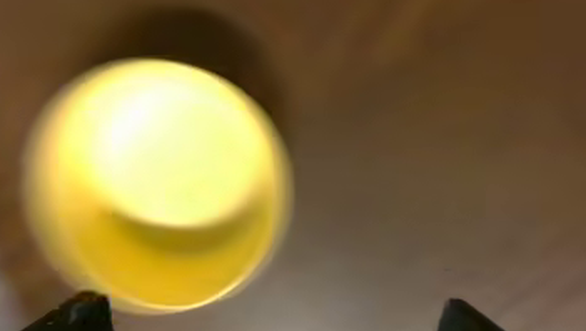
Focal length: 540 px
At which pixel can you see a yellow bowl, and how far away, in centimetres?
x=161, y=183, 29 cm
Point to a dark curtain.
I can't find the dark curtain in this picture.
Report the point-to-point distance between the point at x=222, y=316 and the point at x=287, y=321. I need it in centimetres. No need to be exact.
The distance is about 4 cm.
